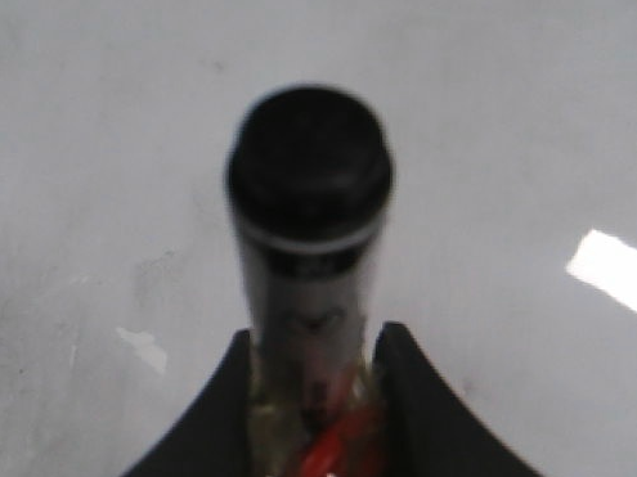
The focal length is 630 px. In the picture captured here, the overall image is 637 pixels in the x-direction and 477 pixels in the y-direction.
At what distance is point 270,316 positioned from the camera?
8.7cm

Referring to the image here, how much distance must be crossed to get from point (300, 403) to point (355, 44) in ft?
0.66

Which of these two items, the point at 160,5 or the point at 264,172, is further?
the point at 160,5

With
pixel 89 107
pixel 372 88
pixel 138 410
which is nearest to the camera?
pixel 138 410

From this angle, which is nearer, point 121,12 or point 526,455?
point 526,455

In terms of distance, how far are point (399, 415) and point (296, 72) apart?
0.20 m

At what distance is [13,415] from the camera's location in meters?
0.23

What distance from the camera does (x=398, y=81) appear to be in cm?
25.3

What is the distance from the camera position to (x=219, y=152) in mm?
258

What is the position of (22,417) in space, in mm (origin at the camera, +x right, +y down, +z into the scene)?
(-105, 63, 228)

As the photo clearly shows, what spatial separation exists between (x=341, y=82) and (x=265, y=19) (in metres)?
0.05

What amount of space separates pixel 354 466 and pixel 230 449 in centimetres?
2.2

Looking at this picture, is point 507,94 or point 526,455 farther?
point 507,94

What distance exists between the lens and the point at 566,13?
250mm

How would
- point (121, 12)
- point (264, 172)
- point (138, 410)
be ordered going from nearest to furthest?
point (264, 172) < point (138, 410) < point (121, 12)

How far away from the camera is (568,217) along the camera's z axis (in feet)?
0.71

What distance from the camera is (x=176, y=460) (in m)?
0.07

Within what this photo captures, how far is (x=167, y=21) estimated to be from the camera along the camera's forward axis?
0.29 m

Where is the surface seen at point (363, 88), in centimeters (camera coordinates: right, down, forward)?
(1.9, -6.2, 25.6)

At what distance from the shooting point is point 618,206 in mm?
215

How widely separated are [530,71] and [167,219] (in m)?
0.15

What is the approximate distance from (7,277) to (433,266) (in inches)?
6.58

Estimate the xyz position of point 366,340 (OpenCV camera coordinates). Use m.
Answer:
(0.016, 0.034, 0.214)
